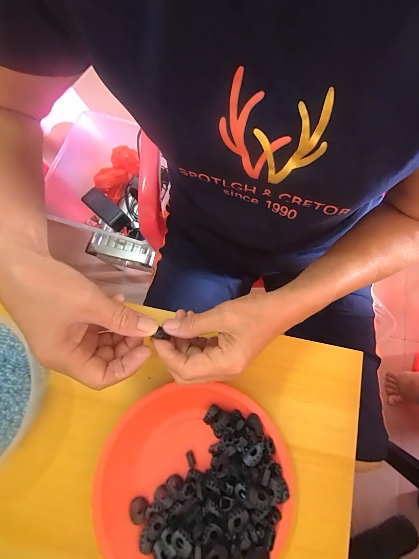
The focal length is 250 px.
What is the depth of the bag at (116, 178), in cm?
71.0
